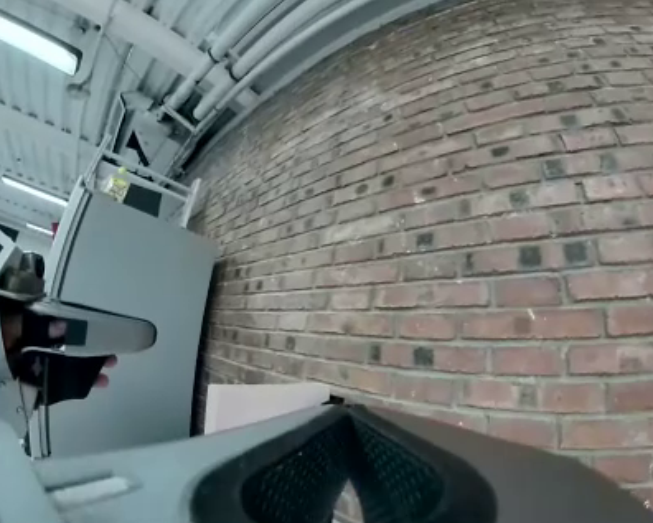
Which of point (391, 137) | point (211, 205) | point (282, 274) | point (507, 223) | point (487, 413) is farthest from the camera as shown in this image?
point (211, 205)

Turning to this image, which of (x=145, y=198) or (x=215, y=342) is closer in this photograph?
(x=145, y=198)

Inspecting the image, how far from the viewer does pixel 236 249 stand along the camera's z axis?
1.003 m

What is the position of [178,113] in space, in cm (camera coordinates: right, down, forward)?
(-110.1, -110.5, 159.8)

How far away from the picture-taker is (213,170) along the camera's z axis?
5.243 ft

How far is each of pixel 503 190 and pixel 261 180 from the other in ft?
3.025

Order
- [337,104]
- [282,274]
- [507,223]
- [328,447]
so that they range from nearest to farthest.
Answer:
[328,447] → [507,223] → [282,274] → [337,104]

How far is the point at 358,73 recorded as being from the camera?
88.4cm

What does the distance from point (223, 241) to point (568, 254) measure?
1190mm

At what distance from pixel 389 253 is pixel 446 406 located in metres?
0.332

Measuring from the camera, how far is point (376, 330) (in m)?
0.501

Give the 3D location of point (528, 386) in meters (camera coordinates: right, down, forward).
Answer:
(0.319, 0.196, 0.293)

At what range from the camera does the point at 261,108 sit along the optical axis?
1442mm

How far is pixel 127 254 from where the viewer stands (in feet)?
2.345

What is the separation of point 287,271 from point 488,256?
0.540 meters

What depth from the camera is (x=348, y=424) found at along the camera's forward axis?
0.094 m

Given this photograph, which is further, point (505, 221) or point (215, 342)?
point (215, 342)

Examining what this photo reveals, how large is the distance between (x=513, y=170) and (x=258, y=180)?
3.154 feet

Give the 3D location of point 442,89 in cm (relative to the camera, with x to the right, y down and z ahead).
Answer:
(31.5, -49.1, 58.9)

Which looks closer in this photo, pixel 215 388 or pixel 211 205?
pixel 215 388

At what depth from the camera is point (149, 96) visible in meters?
1.760

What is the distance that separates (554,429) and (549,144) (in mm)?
533

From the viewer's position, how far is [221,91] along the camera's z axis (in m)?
1.336
